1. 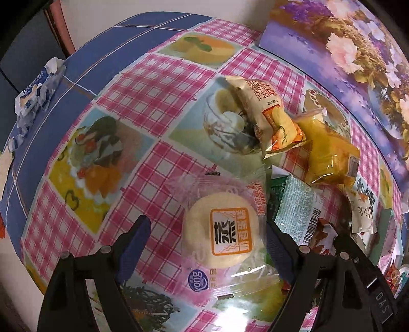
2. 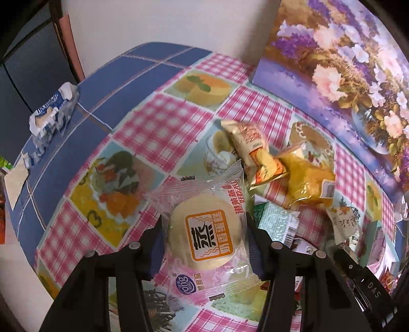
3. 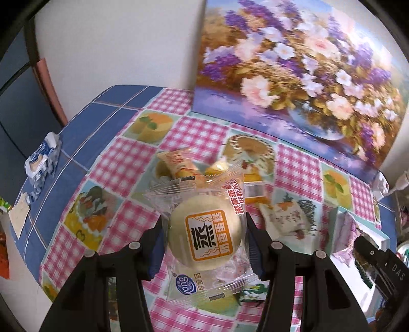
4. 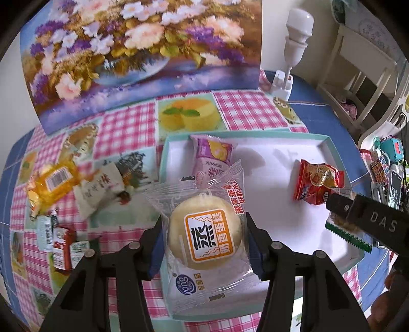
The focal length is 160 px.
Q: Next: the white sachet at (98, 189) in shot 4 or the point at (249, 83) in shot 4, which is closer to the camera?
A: the white sachet at (98, 189) in shot 4
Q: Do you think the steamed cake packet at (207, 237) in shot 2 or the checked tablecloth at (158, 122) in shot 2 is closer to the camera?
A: the steamed cake packet
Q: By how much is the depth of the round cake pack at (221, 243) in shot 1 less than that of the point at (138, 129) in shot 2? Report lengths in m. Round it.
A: 0.14m
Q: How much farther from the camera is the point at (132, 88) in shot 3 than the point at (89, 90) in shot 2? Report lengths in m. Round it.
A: 0.21m
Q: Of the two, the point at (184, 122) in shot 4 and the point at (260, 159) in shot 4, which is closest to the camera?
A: the point at (260, 159) in shot 4
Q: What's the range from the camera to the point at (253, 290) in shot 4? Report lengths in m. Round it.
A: 0.14m
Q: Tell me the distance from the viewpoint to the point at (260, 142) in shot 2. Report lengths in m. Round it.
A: 0.18m
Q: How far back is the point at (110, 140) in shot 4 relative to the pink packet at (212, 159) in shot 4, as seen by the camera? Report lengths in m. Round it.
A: 0.07m
